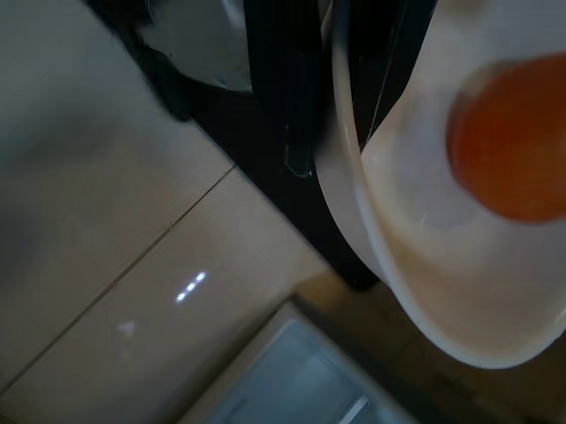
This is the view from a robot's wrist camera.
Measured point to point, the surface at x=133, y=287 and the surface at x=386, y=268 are six hundred twenty millimetres apart.
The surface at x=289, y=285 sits seven hundred fourteen millimetres from the camera.
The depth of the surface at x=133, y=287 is six hundred ten millimetres.
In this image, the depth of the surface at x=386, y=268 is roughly seventy millimetres.
